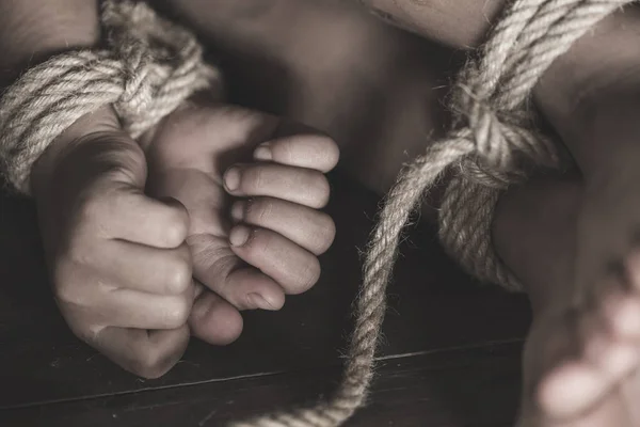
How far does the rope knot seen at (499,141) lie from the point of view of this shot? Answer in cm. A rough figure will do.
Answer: 42
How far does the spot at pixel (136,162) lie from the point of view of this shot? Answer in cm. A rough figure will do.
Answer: 44
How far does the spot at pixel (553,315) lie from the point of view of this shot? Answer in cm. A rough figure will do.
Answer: 38
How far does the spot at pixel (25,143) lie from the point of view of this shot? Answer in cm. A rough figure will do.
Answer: 46
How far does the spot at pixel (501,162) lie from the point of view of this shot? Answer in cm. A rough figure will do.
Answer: 42
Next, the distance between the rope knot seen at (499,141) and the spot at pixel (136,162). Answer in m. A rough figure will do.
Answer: 0.13
